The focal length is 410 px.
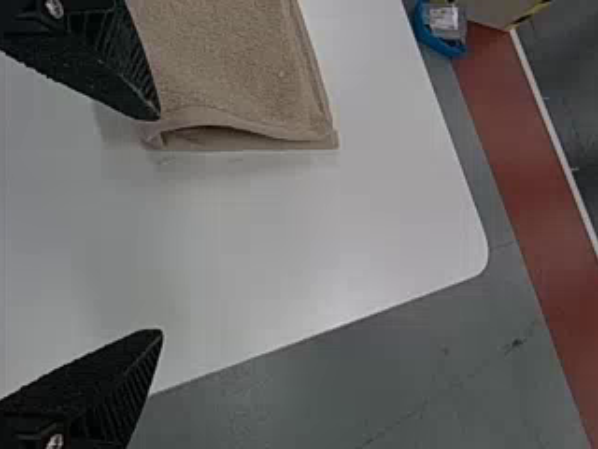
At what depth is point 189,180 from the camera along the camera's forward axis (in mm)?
279

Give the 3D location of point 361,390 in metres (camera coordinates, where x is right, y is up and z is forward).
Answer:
(0.201, -0.526, 1.280)

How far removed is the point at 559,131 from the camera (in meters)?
2.634

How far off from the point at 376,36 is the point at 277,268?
292mm

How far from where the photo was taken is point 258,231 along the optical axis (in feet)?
0.970

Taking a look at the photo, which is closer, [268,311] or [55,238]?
[55,238]

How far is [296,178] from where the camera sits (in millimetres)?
325

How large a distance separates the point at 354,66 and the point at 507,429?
168.9 centimetres

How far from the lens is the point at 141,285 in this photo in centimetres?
24.5

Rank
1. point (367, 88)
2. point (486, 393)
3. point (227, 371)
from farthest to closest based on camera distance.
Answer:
point (486, 393) > point (227, 371) > point (367, 88)

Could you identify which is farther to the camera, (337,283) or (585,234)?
(585,234)

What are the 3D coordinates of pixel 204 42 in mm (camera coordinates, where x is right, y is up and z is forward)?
(-72, 139, 313)

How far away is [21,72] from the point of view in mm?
245

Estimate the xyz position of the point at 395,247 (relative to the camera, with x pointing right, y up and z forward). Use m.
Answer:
(0.087, -0.021, 0.360)

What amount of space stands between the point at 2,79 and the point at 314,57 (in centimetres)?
23.4

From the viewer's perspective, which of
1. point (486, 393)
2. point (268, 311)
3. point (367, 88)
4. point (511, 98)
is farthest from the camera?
point (511, 98)

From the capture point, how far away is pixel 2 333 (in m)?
0.207

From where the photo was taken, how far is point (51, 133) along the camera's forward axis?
24.4 cm

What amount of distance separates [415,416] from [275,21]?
136.7cm

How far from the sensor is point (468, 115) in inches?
81.86

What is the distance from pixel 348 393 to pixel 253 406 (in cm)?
31.8

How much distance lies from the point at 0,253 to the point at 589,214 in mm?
3063

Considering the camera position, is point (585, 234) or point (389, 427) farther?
point (585, 234)
